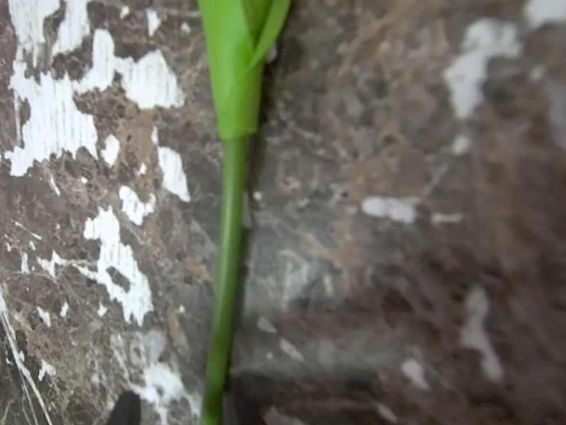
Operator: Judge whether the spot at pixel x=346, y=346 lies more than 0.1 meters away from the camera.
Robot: No
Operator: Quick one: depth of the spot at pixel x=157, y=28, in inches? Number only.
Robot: 3.5
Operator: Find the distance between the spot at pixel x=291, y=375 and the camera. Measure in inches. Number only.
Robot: 3.5
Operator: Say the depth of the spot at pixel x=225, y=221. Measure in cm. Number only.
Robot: 8.5
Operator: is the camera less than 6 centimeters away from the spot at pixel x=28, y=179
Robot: No
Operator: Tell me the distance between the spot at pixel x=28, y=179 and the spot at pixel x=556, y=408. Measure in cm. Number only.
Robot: 15.7
